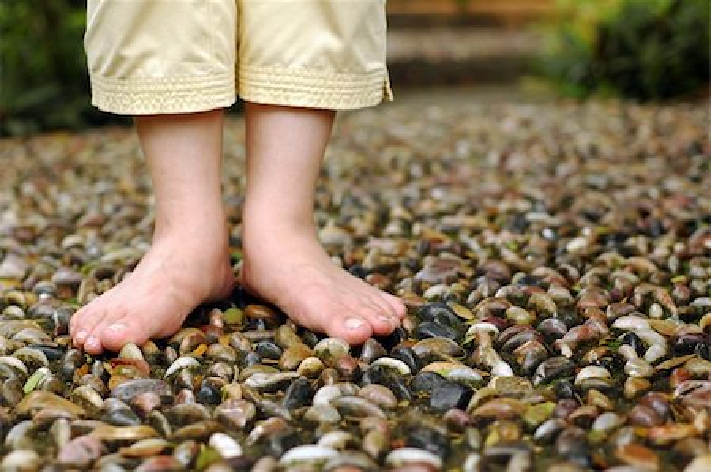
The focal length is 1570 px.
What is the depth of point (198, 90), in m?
1.168
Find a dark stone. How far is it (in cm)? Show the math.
Location: (142, 387)
Edge pixels: (111, 390), (171, 389)
Size in pixels = √((171 - 111)² + (390 - 389)²) = 60 px
Actual size ≈ 4.1 cm
Depth = focal length × actual size / size in pixels = 1570 × 4.1 / 60 = 107.3 cm
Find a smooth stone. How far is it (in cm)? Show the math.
Location: (46, 403)
Edge pixels: (19, 403), (84, 411)
Size in pixels = √((84 - 19)² + (411 - 403)²) = 65 px
Actual size ≈ 4.4 cm
Depth = focal length × actual size / size in pixels = 1570 × 4.4 / 65 = 106.3 cm
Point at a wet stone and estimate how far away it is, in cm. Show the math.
Location: (435, 330)
Edge pixels: (416, 329), (457, 333)
Size in pixels = √((457 - 416)² + (333 - 329)²) = 41 px
Actual size ≈ 3.1 cm
Depth = focal length × actual size / size in pixels = 1570 × 3.1 / 41 = 118.7 cm
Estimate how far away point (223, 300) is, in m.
1.279
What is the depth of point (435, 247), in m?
1.437
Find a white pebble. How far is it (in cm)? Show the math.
Location: (307, 455)
Edge pixels: (280, 458), (337, 452)
Size in pixels = √((337 - 280)² + (458 - 452)²) = 57 px
Actual size ≈ 3.6 cm
Depth = focal length × actual size / size in pixels = 1570 × 3.6 / 57 = 99.2 cm
